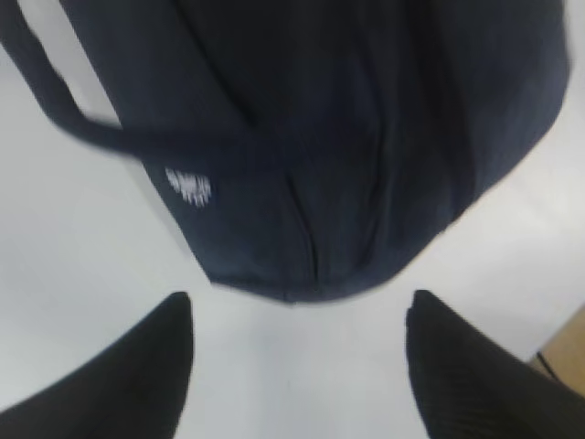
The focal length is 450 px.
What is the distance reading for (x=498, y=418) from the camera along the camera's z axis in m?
0.073

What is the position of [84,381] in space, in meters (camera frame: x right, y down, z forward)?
(-0.036, 0.031, 0.079)

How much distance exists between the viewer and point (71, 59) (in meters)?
0.270

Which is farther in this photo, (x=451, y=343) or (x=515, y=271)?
(x=515, y=271)

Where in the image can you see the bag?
(347, 137)

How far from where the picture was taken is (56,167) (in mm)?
274

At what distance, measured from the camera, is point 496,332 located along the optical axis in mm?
365

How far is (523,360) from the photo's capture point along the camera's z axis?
37.0cm

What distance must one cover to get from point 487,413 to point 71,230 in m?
0.263

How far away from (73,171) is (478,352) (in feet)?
0.845

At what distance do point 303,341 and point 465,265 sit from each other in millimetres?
143

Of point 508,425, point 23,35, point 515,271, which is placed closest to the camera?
point 508,425

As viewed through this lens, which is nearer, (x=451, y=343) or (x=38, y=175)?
(x=451, y=343)

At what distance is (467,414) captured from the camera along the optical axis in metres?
0.085

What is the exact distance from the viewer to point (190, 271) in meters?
0.298

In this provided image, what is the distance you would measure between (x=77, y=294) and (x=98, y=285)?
0.042 feet

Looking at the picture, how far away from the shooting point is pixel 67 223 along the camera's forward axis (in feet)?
0.909

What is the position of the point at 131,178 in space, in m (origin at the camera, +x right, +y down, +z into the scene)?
(-0.102, -0.016, 0.285)
